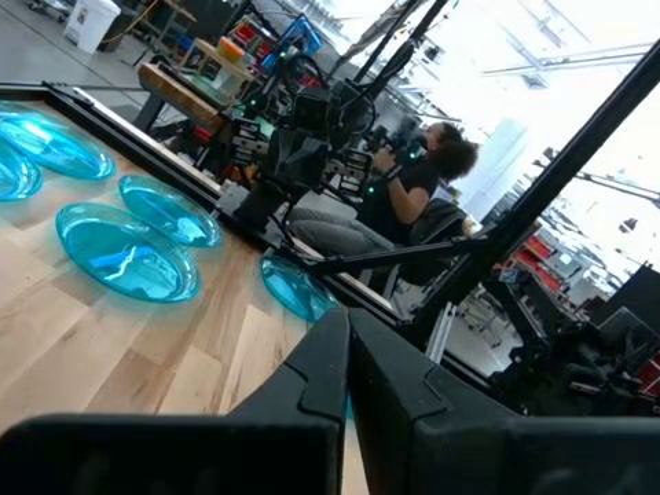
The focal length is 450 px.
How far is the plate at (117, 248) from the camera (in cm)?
45.0
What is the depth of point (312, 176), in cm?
55.6
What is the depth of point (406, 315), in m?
0.89
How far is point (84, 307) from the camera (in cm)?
37.0
